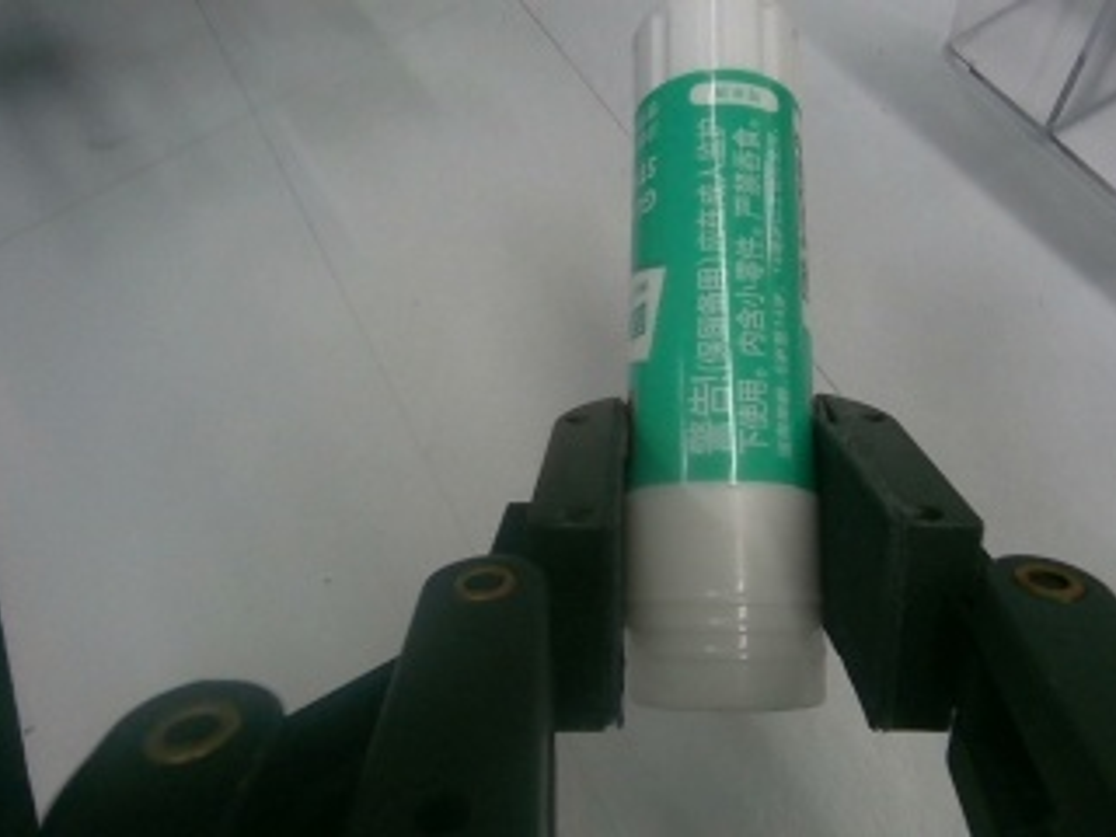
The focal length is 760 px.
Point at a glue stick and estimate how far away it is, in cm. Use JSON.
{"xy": [727, 650], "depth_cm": 7.6}
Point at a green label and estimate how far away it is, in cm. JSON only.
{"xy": [720, 343], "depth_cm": 8.0}
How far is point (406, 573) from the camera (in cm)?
17.3
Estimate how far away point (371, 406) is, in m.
0.192
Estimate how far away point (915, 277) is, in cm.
18.5
